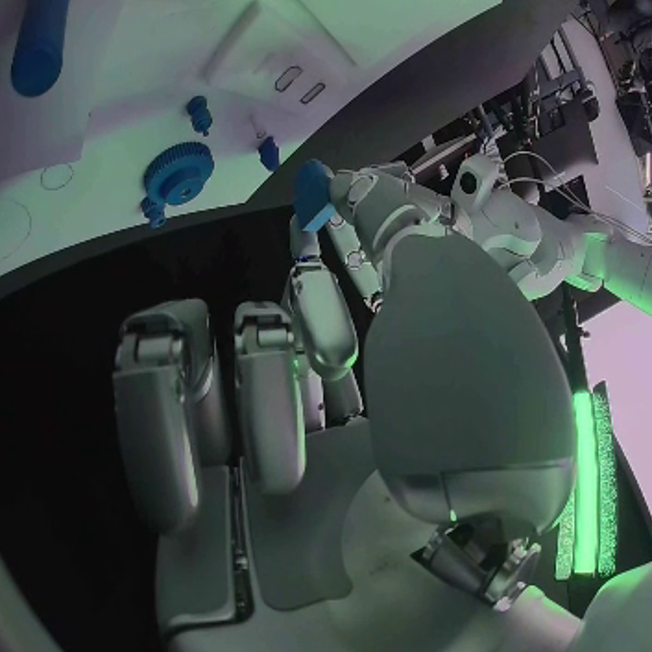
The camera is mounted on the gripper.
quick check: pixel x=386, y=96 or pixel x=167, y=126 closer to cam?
pixel x=167, y=126
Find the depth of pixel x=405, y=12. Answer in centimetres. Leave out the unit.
11.2
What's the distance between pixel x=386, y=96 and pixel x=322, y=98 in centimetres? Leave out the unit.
12.3
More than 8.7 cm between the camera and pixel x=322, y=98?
Yes.
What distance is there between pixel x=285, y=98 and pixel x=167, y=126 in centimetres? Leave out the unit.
9.3
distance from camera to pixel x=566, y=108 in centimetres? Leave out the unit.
65.7
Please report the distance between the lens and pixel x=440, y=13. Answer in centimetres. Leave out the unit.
12.1
